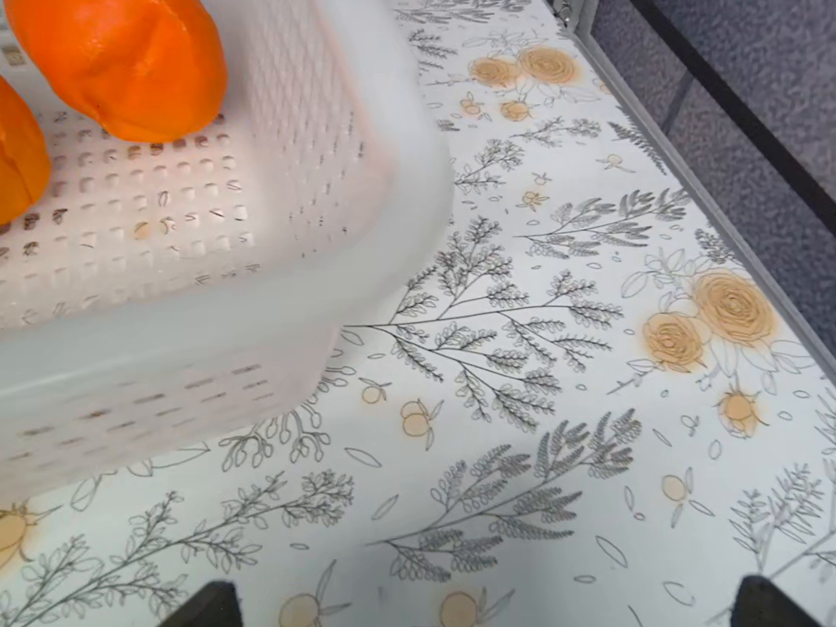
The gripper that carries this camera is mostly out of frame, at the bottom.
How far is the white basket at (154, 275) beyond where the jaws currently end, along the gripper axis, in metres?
~0.124 metres.
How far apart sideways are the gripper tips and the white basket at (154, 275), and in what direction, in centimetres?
Left 13.2 centimetres.
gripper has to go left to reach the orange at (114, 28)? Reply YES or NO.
YES.
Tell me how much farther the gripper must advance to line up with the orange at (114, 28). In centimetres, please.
~15.3 centimetres.
